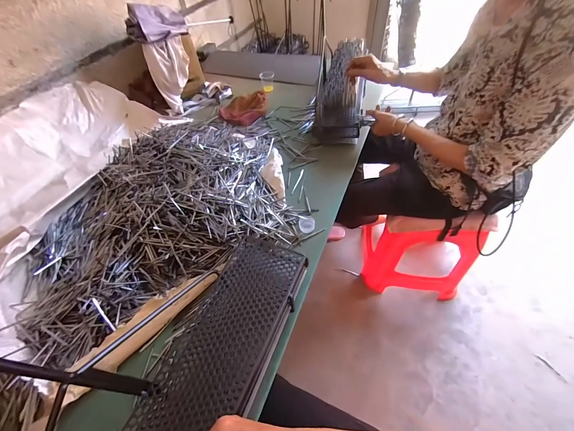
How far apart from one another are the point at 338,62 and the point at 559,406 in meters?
1.46

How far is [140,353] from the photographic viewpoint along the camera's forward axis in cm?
51.3

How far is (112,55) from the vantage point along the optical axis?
1.08 metres

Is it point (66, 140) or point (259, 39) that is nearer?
point (66, 140)

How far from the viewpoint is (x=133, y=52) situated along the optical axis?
1.16 metres

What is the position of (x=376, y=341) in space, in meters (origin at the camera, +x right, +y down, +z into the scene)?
(0.355, 0.498, 1.017)

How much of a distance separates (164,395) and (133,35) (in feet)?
3.85

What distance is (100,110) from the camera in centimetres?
103.2

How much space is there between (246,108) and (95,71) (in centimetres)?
61.7

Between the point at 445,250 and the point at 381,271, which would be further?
the point at 445,250

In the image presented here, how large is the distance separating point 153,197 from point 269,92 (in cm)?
78.5

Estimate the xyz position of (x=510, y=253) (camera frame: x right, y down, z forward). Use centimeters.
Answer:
(125.0, 21.2, 143.5)

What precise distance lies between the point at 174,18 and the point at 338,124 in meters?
0.77

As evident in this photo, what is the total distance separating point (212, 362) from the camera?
408 mm

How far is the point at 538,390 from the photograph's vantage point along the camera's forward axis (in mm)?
918

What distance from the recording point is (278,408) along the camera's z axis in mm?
496

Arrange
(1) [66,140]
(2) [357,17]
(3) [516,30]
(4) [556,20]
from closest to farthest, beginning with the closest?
(4) [556,20]
(3) [516,30]
(1) [66,140]
(2) [357,17]

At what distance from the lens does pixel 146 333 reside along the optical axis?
0.51 meters

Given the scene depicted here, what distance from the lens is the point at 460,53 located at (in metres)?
0.73

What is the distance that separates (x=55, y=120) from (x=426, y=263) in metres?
1.67

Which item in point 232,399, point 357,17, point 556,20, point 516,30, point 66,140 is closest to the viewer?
point 232,399

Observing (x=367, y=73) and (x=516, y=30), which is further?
(x=367, y=73)

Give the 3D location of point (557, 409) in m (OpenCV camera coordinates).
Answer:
(0.927, 0.665, 0.879)
